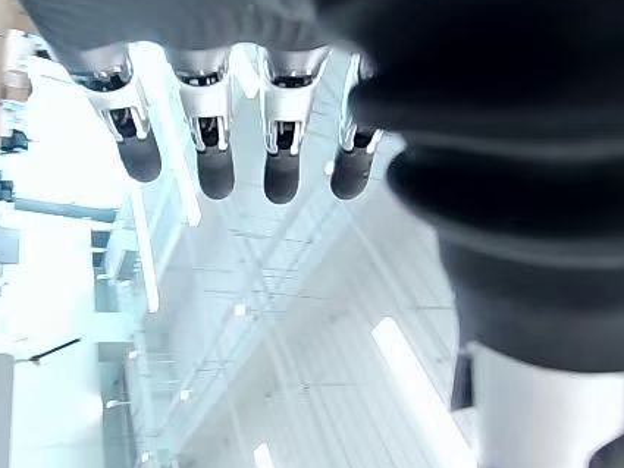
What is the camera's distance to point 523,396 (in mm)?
144

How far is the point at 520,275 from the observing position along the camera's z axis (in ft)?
0.358

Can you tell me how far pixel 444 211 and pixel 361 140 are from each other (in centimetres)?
10.1

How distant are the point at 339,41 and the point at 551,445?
14.9 cm

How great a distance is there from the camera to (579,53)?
54 millimetres

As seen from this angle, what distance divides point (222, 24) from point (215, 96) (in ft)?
0.288

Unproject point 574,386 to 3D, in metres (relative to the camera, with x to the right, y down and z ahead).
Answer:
(0.074, 0.044, 0.132)

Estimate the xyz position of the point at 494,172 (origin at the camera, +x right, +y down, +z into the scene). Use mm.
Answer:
(26, -9, 70)

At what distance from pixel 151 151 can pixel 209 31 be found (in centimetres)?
9.2

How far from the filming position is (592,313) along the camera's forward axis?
109mm

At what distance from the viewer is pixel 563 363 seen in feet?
0.395

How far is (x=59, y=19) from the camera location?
6.3cm

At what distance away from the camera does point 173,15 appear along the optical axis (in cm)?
6.4

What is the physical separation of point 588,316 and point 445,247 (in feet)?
0.115

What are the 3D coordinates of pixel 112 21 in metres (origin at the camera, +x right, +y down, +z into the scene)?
(-0.027, -0.029, 0.061)

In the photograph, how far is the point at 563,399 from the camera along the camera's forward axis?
0.460 feet

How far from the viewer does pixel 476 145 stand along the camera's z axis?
0.067 meters

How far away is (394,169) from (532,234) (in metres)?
0.040
